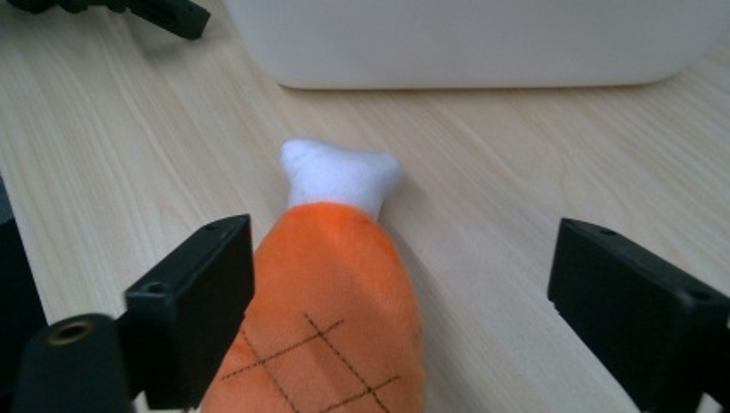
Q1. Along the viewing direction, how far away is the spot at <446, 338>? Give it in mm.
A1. around 162 millimeters

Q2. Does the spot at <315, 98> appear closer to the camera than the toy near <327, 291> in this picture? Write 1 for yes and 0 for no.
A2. 0

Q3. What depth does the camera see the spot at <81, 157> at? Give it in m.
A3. around 0.215 meters

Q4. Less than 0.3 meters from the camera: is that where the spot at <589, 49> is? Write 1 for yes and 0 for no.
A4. 1

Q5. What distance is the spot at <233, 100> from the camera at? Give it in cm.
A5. around 22.4 centimeters

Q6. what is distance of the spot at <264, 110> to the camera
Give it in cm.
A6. around 21.9 centimeters

